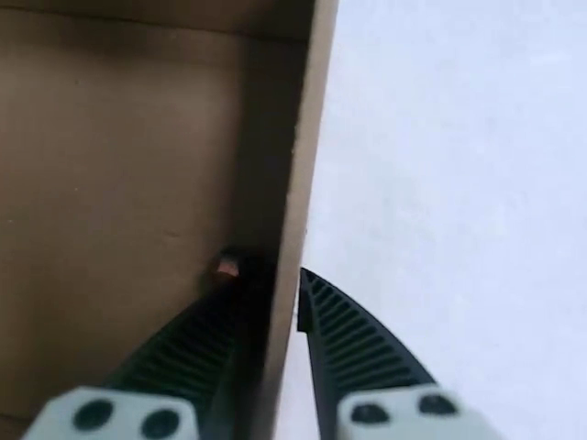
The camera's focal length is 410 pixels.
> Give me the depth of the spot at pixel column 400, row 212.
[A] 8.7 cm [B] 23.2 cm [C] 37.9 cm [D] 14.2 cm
D
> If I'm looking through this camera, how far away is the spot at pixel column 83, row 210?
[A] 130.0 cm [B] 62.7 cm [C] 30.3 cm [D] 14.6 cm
D
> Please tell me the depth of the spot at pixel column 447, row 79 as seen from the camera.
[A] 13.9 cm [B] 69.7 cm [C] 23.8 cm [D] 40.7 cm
A
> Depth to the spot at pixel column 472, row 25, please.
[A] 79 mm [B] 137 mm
B
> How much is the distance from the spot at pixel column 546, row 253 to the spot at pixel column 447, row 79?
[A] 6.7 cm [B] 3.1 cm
A
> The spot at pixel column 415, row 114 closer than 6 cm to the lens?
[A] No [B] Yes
A
